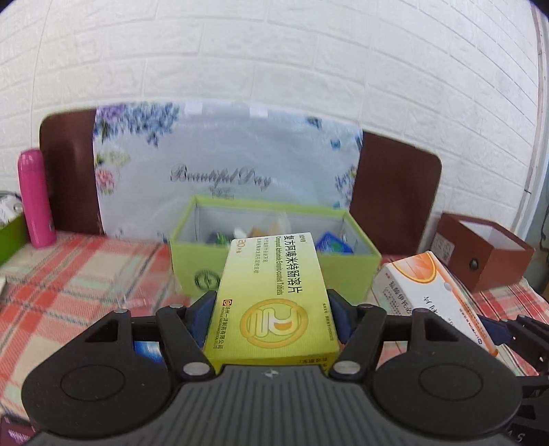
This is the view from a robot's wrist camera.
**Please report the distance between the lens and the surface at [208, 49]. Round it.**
34 centimetres

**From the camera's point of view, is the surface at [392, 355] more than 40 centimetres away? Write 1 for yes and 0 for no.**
0

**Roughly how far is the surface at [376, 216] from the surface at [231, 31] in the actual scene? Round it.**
44 centimetres

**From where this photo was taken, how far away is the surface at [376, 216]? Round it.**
48 centimetres

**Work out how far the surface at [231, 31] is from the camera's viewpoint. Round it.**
33 centimetres

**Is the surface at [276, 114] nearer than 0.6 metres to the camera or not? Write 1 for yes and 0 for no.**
1

